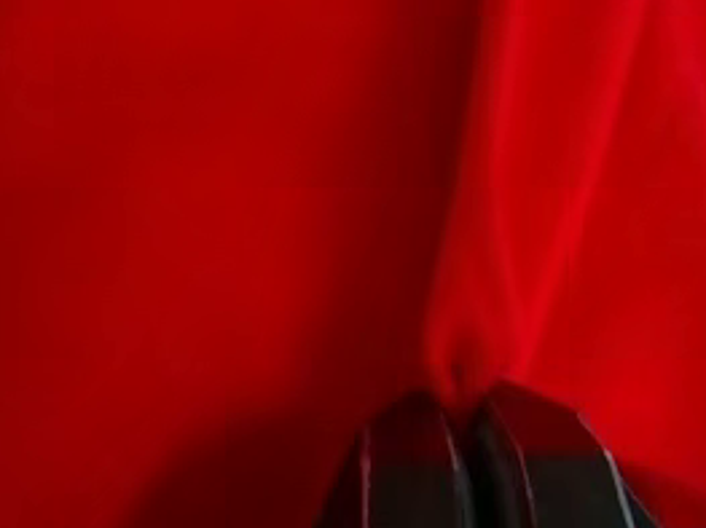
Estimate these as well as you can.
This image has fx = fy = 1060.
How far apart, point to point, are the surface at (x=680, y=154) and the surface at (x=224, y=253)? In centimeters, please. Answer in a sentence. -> From the surface at (x=680, y=154) to the surface at (x=224, y=253) it is 6.0 cm.
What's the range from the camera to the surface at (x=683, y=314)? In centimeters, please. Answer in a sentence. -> The z-distance from the camera to the surface at (x=683, y=314) is 11.8 cm.
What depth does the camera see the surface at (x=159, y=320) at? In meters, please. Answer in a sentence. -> The camera sees the surface at (x=159, y=320) at a depth of 0.096 m.
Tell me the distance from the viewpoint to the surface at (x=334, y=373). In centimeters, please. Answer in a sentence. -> The surface at (x=334, y=373) lies at roughly 10.0 cm from the camera.
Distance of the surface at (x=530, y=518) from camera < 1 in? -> no
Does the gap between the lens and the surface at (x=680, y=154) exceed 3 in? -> yes
